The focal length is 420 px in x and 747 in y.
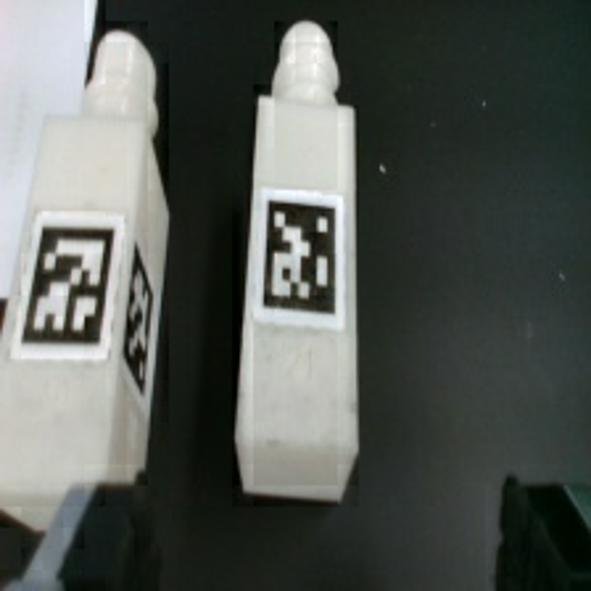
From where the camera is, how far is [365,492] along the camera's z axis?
13.1 centimetres

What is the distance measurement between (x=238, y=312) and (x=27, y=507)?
0.067 metres

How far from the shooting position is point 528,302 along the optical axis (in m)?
0.153

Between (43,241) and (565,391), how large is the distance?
165 mm

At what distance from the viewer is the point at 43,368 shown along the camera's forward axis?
0.102m

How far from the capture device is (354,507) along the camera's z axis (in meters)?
0.130

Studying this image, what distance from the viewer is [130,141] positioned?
12.1 cm

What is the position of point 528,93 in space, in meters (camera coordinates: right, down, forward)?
(0.098, -0.047, 0.179)

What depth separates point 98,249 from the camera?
0.364 feet

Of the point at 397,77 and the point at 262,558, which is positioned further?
the point at 397,77

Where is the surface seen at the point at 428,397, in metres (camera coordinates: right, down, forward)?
(0.043, 0.020, 0.141)

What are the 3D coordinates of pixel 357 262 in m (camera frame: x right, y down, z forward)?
(0.021, -0.006, 0.152)

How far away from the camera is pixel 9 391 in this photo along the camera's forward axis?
0.328ft

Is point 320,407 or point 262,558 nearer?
point 320,407

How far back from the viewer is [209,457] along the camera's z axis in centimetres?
13.1

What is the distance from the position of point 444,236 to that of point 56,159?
0.425ft

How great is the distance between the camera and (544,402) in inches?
5.62

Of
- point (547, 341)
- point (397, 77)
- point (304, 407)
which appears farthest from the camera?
point (397, 77)

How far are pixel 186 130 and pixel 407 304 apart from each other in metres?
0.092

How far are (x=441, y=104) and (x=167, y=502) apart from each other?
0.136 metres

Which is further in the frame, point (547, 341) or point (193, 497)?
point (547, 341)

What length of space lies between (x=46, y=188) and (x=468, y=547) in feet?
0.446

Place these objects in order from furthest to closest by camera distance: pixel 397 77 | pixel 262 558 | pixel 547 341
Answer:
pixel 397 77 > pixel 547 341 > pixel 262 558
